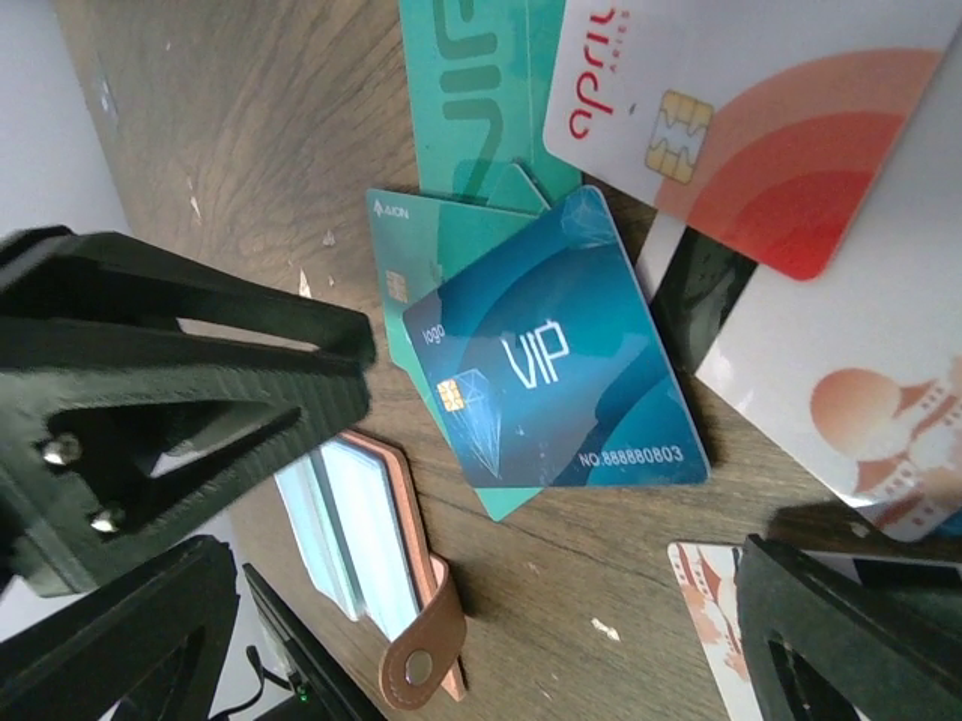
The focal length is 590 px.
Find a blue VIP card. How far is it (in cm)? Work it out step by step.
Location: (538, 349)
Edge pixels: (498, 247), (592, 484)
Apparent size = √((592 - 498)² + (484 - 247)²) = 255 px
True size ≈ 5.4 cm
Distance from the camera = focal length × true size / apparent size = 590 × 5.4 / 255 = 12.5 cm
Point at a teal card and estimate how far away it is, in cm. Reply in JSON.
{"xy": [478, 59], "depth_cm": 11.4}
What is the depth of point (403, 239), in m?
0.155
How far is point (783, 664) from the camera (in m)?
0.082
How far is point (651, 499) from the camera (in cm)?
11.3
